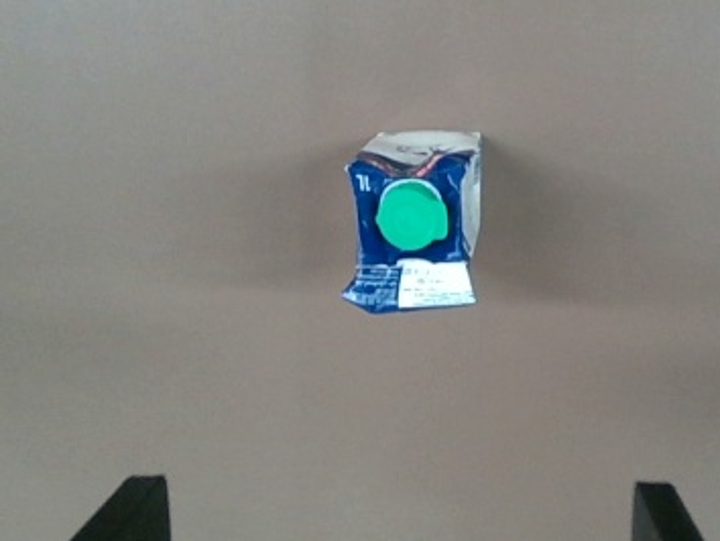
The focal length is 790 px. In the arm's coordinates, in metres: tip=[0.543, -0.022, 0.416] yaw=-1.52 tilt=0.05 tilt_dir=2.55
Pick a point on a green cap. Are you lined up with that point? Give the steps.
Green cap: at (411, 220)
Going straight down, the gripper lands at: (449, 263)
Error right in the picture ≈ -0.018 m
Error up in the picture ≈ 0.021 m
Picture right, in the arm's axes = (cos(yaw), sin(yaw)) = (cos(-1.52), sin(-1.52)) = (0.051, -0.999)
Picture up, in the arm's axes = (-sin(yaw), cos(yaw)) = (0.999, 0.051)
Move = error right * picture right + error up * picture up = -0.018 * (0.051, -0.999) + 0.021 * (0.999, 0.051) = (0.020, 0.019) m
Target = tip + move = (0.543, -0.022) + (0.020, 0.019) = (0.563, -0.003) m
Distance to move = sqrt(0.020^2 + 0.019^2) = 0.028 m
Lined up (within 0.02 m)? 0.028 >= 0.02, so no
